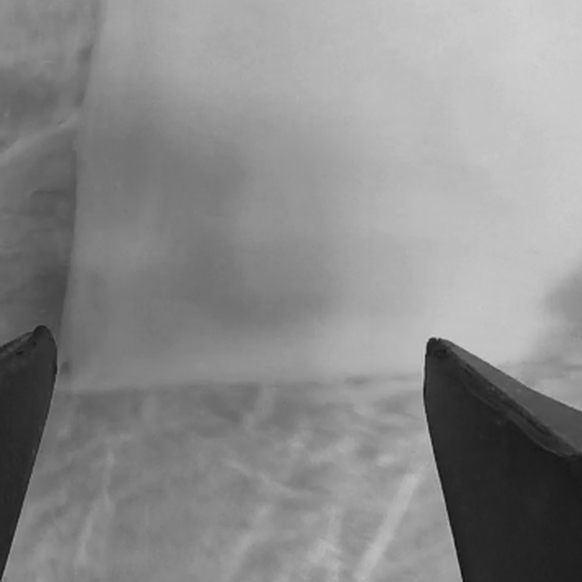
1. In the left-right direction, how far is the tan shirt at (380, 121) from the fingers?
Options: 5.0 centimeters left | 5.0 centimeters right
5.0 centimeters right
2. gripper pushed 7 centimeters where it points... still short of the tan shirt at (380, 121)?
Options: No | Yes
Yes
